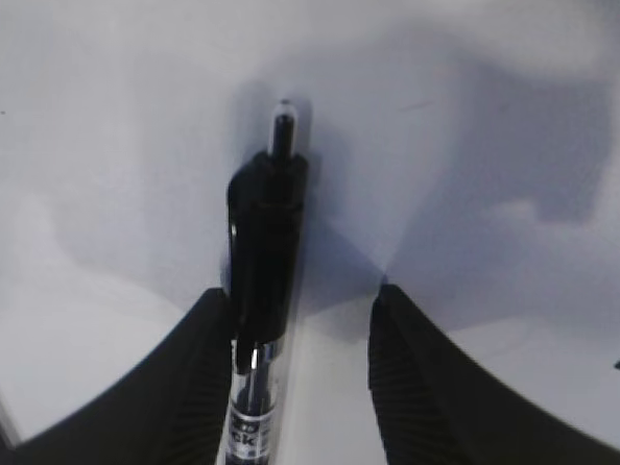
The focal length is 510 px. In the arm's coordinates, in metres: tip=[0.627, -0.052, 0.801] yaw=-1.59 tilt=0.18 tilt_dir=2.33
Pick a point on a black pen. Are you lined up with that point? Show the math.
Black pen: at (266, 236)
Spot straight below the gripper: (296, 302)
Offset right in the image ≈ -0.005 m
Offset up in the image ≈ 0.023 m
Image right, in the arm's axes = (cos(yaw), sin(yaw)) = (cos(-1.59), sin(-1.59)) = (-0.019, -1.000)
Image up, in the arm's axes = (-sin(yaw), cos(yaw)) = (1.000, -0.019)
Move = offset right · image right + offset up · image up = -0.005 · (-0.019, -1.000) + 0.023 · (1.000, -0.019) = (0.023, 0.005) m
Goal = tip + move = (0.627, -0.052) + (0.023, 0.005) = (0.650, -0.047) m
Distance to move = √(0.023² + 0.005²) = 0.024 m
Lined up (within 0.02 m)? 0.024 ≥ 0.02, so no
